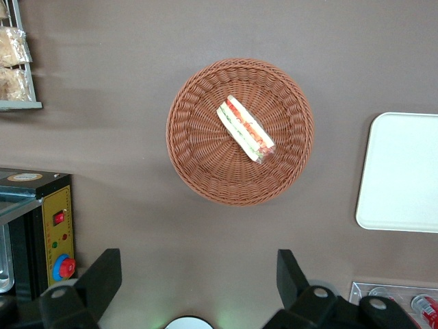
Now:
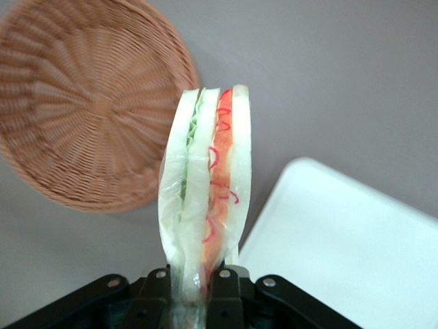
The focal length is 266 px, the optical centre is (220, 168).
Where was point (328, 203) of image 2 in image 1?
[409, 135]
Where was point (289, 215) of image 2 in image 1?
[384, 154]
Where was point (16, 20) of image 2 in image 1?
[179, 104]
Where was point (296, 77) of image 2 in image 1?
[355, 61]
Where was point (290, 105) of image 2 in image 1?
[358, 81]
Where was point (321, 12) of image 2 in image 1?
[357, 12]
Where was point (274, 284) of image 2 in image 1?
on the gripper
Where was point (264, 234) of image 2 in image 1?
[371, 174]
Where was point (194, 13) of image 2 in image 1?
[273, 50]
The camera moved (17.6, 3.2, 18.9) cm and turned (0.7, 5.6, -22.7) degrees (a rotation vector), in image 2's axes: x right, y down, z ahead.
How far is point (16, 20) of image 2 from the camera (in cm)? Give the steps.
Same point in image 1: (179, 104)
Lens distortion: small
Corrected for the turn = (179, 104) rotated by (-0.7, -5.6, 22.7) degrees = (181, 90)
Disparity in x = 181 - 16 = 165 px
Pixels from centre = 181 - 220 = -39 px
Depth = (focal length * move right - pixels from centre * move ahead) / disparity = (266 * 17.6 - (-39) * 18.9) / 165 = (4681.6 - (-737.1)) / 165 = 5418.7 / 165 = 32.8 cm
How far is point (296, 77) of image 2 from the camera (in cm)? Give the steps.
Same point in image 1: (355, 61)
Lens distortion: small
Corrected for the turn = (355, 61) rotated by (-0.7, -5.6, 22.7) degrees = (352, 122)
Disparity in x = 352 - 296 = 56 px
Pixels from centre = 352 - 220 = 132 px
Depth = (focal length * move right - pixels from centre * move ahead) / disparity = (266 * 17.6 - 132 * 18.9) / 56 = (4681.6 - 2494.8) / 56 = 2186.8 / 56 = 39.1 cm
